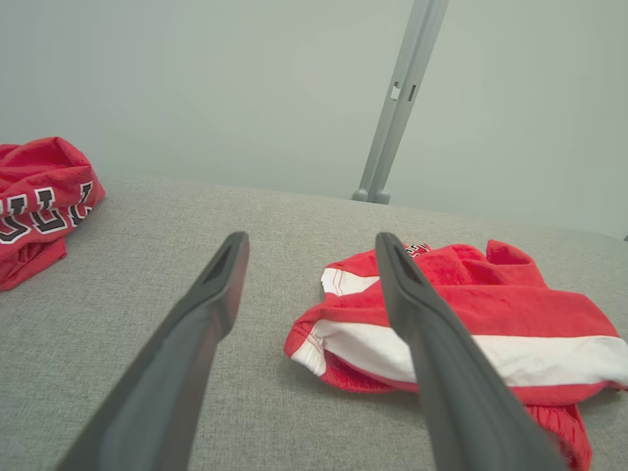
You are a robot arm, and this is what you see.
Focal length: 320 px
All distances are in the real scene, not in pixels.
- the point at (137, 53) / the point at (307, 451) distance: 24.6 inches
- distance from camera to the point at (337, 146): 26.8 inches
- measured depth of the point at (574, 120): 29.9 inches
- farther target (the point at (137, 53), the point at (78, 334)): the point at (137, 53)
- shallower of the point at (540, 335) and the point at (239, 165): the point at (540, 335)
